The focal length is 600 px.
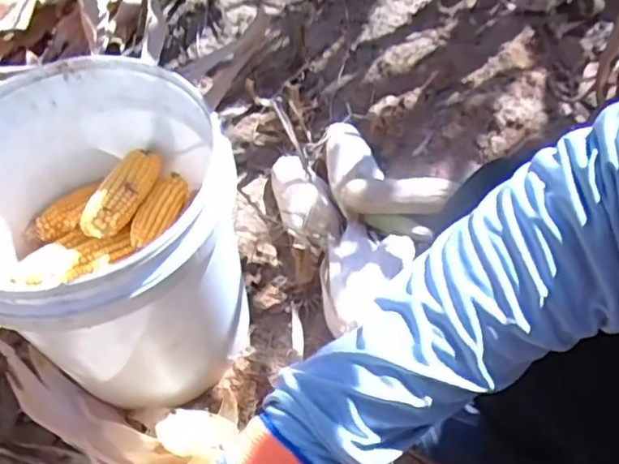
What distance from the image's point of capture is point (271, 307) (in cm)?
87.4

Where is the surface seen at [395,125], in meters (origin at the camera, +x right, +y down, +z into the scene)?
(0.144, -0.178, 1.002)

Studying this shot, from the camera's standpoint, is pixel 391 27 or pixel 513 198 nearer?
pixel 513 198

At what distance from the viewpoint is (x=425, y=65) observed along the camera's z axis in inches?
44.51

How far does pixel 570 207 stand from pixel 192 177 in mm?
535

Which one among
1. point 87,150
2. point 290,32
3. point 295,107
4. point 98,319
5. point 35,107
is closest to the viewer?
point 98,319

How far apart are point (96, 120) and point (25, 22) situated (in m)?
0.53

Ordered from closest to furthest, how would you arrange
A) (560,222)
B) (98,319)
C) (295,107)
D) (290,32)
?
(560,222) < (98,319) < (295,107) < (290,32)

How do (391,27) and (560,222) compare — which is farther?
(391,27)

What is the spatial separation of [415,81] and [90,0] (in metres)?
0.59

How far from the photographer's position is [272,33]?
1189 mm

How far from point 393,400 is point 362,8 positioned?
1.10 meters

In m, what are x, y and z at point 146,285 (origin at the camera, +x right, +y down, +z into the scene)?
(-0.137, 0.045, 0.503)

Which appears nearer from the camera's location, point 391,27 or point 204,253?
point 204,253

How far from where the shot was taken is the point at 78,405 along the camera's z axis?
0.73m

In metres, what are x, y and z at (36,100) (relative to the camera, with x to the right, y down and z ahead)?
(-0.292, -0.141, 0.643)

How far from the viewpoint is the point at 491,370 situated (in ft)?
1.00

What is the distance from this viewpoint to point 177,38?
120.3cm

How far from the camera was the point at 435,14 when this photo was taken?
1.25 m

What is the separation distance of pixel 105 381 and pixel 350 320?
0.31m

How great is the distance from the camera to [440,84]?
1.04m

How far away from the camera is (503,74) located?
1.04 m

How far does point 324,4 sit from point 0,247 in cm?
92.6
